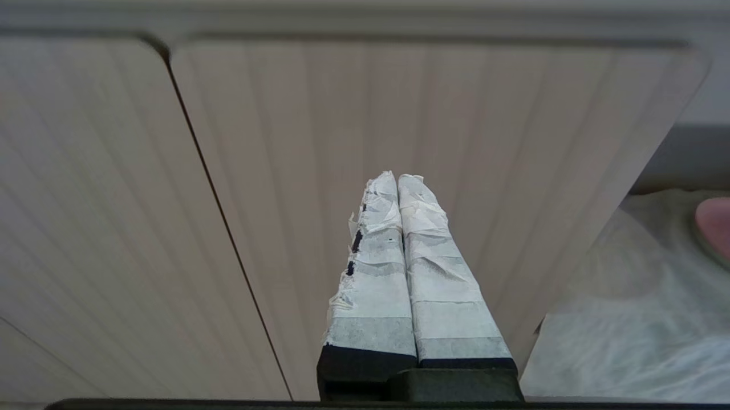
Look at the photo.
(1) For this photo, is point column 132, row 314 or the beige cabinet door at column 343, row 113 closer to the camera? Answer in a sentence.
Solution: That's the beige cabinet door at column 343, row 113.
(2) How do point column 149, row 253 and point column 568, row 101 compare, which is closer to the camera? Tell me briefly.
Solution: Looks like point column 568, row 101.
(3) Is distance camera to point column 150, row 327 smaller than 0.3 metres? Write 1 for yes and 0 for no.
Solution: 0
